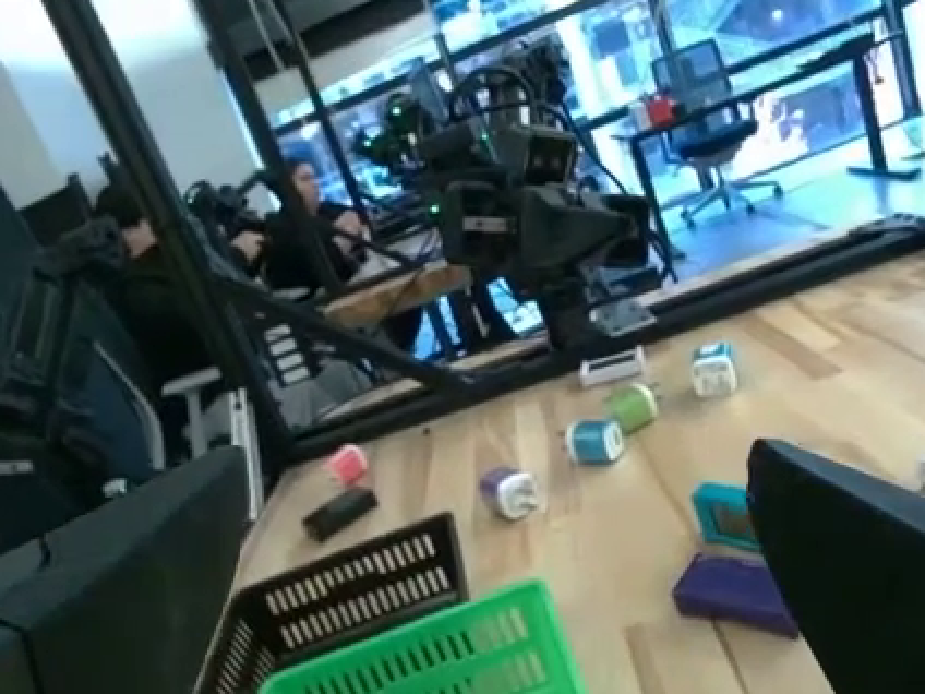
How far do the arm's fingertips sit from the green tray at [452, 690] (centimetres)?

29.2 cm

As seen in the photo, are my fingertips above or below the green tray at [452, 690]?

above

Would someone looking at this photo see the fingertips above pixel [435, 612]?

yes

